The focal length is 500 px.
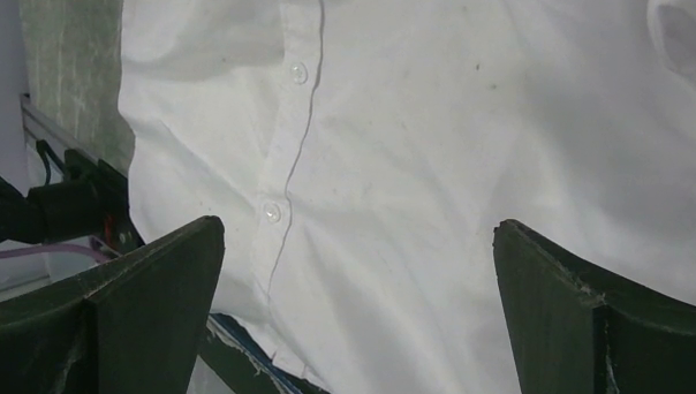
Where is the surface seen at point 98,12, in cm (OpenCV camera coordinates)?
(-24.2, -18.0, 48.8)

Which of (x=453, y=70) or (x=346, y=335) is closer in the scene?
(x=453, y=70)

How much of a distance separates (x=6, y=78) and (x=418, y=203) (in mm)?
718

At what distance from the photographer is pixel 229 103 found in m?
0.338

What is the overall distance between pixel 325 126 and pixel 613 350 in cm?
21.6

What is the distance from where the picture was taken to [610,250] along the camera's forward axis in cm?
17.5

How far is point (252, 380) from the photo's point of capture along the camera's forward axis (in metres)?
0.408

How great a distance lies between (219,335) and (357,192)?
0.234 meters

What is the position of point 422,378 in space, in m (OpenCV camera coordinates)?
(0.038, 0.091, 0.255)

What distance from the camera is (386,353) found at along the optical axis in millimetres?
269

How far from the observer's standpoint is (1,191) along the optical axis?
48.3cm

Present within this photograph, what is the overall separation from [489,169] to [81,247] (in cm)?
56.6

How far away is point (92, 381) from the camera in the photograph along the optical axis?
0.086 m

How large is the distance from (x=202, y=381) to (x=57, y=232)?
0.699 feet

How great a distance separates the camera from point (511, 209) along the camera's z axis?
0.198 meters

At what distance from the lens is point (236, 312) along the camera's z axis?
387 mm

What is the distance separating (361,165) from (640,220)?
0.435 ft

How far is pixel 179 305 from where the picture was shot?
0.395ft

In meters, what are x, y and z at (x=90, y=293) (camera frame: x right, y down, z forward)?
(-0.045, 0.017, 0.091)

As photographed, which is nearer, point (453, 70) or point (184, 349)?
point (184, 349)

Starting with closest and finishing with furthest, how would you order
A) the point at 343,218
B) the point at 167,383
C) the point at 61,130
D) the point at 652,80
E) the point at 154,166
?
the point at 167,383
the point at 652,80
the point at 343,218
the point at 154,166
the point at 61,130

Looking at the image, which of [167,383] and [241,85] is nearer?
[167,383]

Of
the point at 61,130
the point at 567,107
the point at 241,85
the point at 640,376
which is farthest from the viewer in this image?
the point at 61,130
